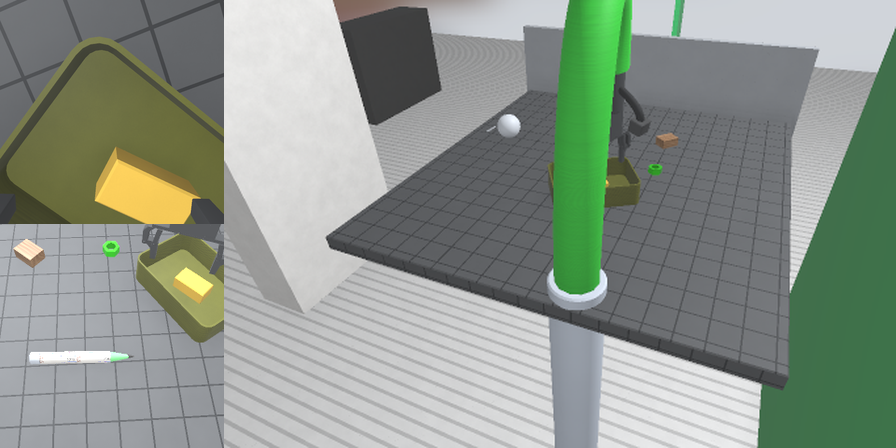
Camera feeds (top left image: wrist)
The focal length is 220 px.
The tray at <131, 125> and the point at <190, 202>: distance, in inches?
2.2 inches
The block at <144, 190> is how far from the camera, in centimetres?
13.0 centimetres
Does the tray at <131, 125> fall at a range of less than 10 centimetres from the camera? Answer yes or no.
no
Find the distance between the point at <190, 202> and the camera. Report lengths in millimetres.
132 millimetres
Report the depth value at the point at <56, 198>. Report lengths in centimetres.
15.6 centimetres
